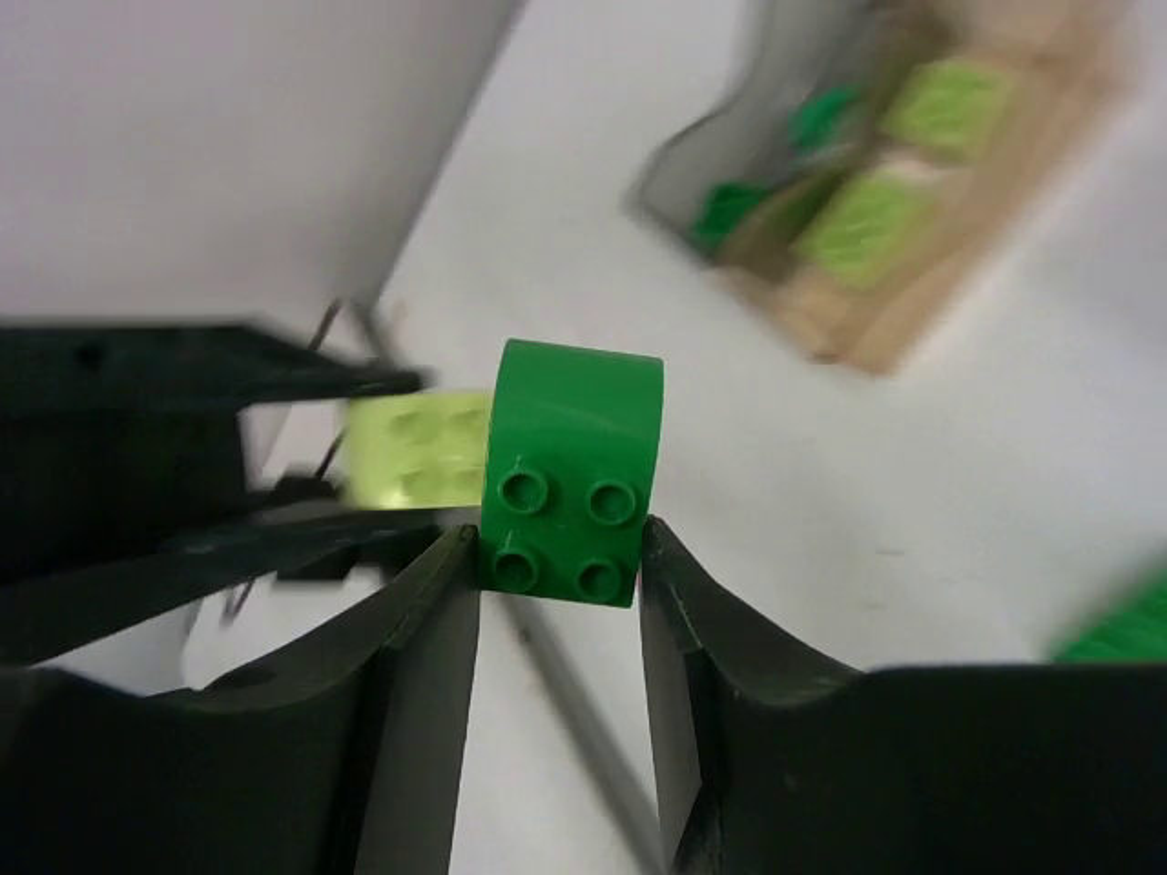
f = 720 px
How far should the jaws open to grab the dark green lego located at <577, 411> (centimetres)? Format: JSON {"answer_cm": 3.1}
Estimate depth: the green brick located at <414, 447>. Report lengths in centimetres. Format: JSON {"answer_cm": 19.7}
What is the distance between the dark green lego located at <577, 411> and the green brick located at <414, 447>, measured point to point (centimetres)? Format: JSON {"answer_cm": 7.8}
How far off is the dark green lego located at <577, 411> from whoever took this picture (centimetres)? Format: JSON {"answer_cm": 13.3}
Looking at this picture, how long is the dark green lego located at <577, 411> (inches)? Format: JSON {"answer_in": 1.9}
